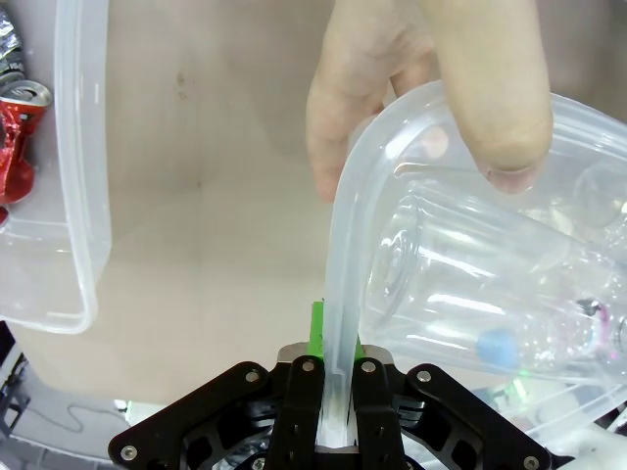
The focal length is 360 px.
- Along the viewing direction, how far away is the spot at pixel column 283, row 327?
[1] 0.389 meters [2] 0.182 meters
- 1
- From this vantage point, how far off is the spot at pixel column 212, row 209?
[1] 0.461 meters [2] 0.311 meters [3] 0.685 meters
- 2
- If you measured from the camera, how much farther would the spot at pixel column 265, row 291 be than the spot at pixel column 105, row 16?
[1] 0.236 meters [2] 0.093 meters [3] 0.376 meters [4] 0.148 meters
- 4
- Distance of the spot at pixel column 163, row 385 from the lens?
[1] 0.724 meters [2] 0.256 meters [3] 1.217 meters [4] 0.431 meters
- 4
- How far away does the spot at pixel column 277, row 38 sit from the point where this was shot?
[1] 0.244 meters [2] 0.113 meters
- 1
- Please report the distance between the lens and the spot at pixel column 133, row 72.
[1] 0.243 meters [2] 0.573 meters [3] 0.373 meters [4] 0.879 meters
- 1
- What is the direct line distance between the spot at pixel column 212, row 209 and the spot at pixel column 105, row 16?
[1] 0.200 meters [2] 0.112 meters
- 1
